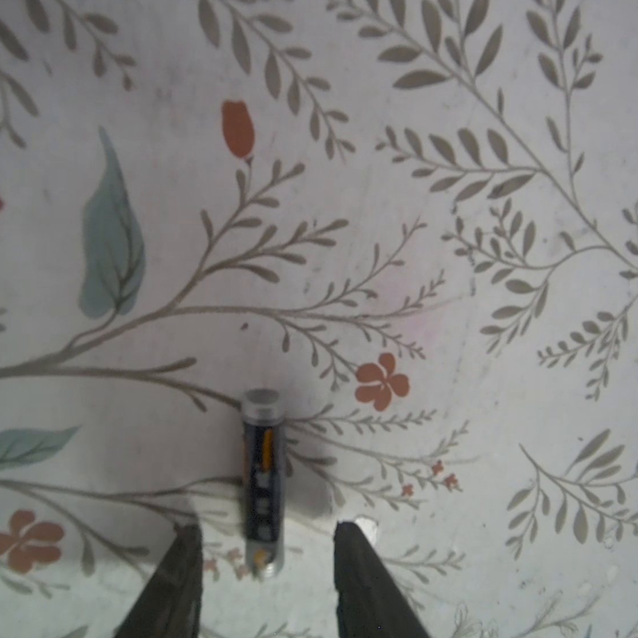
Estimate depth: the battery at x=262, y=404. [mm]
89 mm
